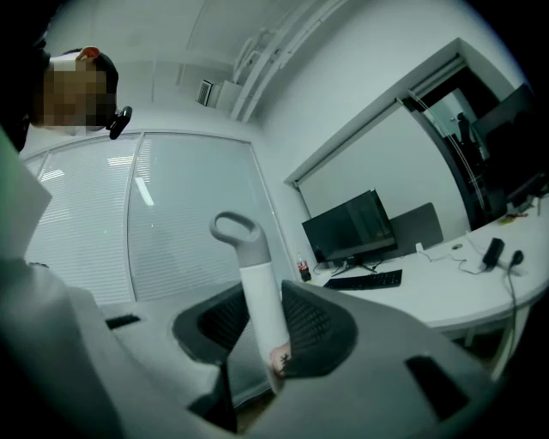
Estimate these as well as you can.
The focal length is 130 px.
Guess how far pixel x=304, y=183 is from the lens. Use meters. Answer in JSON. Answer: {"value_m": 1.375}
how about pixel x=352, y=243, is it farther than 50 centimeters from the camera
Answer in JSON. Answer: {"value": true}
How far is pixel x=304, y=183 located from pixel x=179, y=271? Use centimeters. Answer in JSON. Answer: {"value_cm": 136.4}
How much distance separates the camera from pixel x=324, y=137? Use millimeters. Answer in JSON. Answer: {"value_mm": 938}
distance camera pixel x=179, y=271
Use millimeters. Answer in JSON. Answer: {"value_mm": 665}
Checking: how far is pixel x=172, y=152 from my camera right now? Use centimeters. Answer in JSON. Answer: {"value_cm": 88.1}
